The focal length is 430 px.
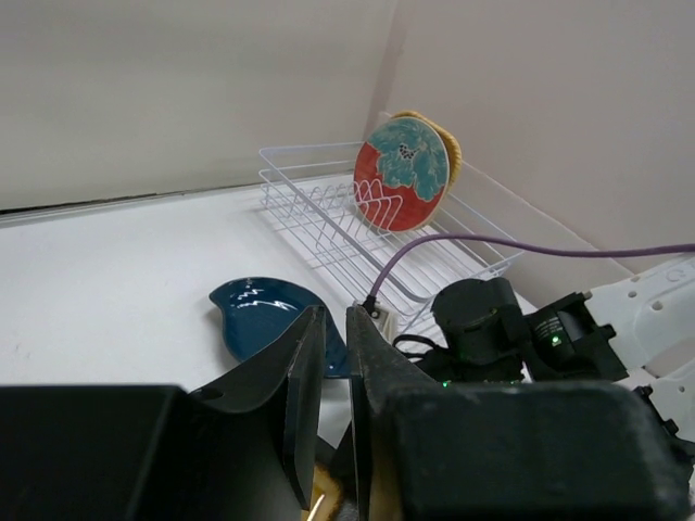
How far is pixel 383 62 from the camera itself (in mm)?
950

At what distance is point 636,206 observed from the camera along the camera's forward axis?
0.700 metres

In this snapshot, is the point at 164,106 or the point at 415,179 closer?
the point at 164,106

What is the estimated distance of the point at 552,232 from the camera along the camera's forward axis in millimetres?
808

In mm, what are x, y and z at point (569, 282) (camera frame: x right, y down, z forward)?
(417, 30, 804)

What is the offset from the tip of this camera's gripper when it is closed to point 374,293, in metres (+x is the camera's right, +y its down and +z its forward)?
(0.030, 0.012, 0.295)

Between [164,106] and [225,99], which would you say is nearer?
[164,106]

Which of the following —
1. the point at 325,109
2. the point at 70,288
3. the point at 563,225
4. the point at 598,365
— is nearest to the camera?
the point at 598,365

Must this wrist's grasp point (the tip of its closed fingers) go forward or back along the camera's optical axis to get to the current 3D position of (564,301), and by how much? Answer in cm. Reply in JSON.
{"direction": "forward", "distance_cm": 24.3}

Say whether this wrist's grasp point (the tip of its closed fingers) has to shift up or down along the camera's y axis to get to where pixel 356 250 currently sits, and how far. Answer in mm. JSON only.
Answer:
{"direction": "up", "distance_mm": 46}

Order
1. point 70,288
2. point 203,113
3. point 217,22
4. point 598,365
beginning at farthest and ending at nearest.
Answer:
point 203,113
point 217,22
point 70,288
point 598,365

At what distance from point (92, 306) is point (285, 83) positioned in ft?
1.730

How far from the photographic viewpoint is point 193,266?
2.058 feet

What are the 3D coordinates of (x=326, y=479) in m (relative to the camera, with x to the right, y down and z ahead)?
(-0.024, 0.213, 0.424)

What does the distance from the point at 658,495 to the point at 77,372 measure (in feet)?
1.757

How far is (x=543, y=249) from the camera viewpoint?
0.758 metres

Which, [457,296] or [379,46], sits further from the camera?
[379,46]

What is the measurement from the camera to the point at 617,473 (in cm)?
3.0

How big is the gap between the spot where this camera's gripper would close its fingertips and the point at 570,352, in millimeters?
290

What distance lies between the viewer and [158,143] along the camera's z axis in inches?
27.84

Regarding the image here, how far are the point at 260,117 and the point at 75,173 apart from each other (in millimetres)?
333

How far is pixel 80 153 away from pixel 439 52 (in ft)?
2.278

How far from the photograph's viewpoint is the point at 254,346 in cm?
52.5

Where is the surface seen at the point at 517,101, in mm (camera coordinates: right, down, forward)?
(313, -310, 792)

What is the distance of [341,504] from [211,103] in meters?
0.648

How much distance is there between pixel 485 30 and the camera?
79.6cm

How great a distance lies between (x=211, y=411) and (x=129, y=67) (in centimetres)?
71.4
